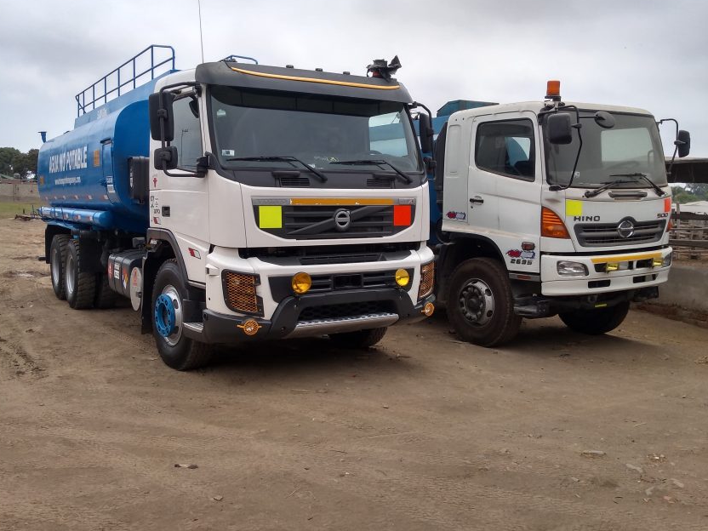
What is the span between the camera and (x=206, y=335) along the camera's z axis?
6120 millimetres

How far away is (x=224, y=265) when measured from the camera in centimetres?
591

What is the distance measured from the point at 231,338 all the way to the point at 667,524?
3.61 meters

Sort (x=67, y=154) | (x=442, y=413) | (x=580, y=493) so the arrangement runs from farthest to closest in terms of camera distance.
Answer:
(x=67, y=154) > (x=442, y=413) > (x=580, y=493)

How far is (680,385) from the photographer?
689cm

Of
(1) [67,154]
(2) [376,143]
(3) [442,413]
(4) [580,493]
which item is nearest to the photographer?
(4) [580,493]

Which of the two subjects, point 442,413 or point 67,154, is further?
point 67,154

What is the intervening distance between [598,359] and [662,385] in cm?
112

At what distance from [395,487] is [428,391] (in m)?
2.21

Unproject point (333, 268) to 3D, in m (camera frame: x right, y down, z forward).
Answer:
(-0.19, 0.03, 6.22)

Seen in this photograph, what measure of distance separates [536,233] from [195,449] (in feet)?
14.7

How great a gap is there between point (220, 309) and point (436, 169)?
3.92 m

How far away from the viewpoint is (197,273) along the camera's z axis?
6271mm

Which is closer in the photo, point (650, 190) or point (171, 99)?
point (171, 99)

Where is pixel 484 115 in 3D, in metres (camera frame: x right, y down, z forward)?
(1.53, -1.76, 8.28)

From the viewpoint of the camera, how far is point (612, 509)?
3963mm

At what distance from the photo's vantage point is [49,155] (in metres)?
11.6

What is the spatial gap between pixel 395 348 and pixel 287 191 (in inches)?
113

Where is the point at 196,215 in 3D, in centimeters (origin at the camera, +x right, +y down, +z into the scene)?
(-142, -45, 626)

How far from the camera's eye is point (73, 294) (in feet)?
34.6

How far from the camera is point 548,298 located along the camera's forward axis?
7798mm

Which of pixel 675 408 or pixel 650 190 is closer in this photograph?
pixel 675 408

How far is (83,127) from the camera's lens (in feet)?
32.6
